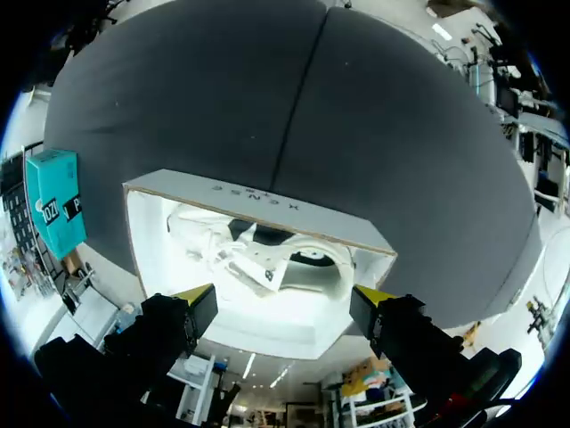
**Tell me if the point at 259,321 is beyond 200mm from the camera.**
yep

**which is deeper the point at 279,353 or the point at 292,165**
the point at 279,353

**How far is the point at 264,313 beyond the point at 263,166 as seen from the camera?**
115mm

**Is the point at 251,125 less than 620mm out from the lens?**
yep

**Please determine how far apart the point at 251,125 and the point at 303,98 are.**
85mm

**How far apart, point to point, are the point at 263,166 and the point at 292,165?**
43mm

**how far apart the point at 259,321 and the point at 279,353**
93mm

